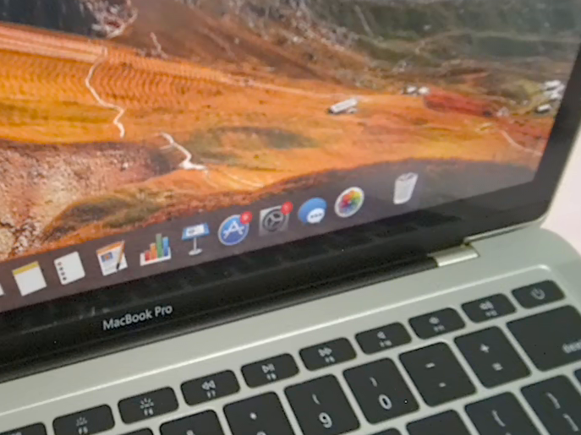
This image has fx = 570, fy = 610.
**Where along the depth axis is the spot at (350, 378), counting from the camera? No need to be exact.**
18 cm

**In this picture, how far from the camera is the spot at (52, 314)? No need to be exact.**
15 cm

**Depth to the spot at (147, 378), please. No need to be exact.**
16 cm

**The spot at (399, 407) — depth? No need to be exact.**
18 cm

